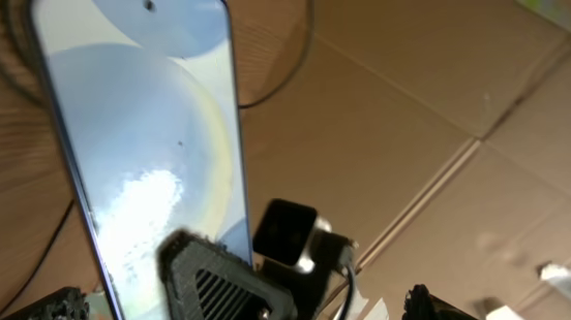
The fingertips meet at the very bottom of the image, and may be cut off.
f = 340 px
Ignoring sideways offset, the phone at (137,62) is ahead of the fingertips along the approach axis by 4 centimeters.
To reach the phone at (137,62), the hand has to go left.
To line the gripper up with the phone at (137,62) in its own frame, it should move 3 centimeters to the left and 6 centimeters up.
